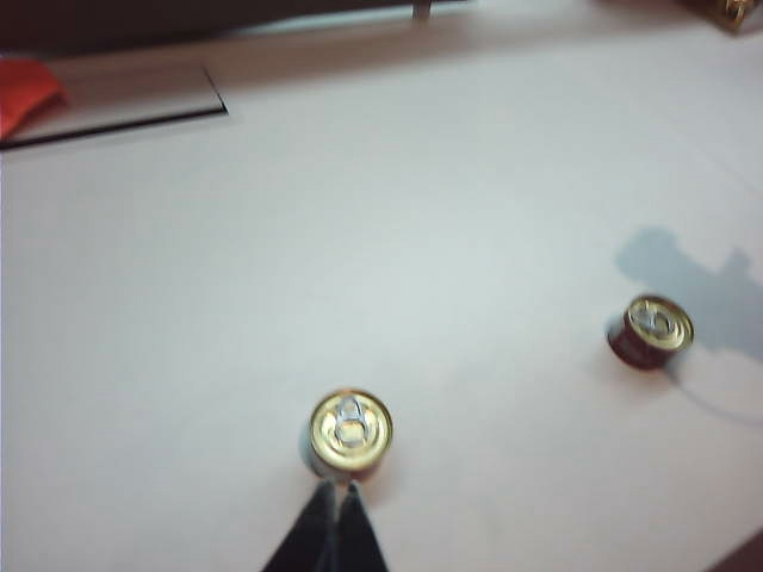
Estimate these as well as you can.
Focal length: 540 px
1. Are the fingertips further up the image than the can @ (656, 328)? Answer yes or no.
No.
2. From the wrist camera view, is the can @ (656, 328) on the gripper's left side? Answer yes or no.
No
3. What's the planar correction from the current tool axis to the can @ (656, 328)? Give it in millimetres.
It's 218 mm right and 160 mm down in the gripper's frame.
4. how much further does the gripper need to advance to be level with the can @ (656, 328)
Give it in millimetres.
The can @ (656, 328): 302 mm.
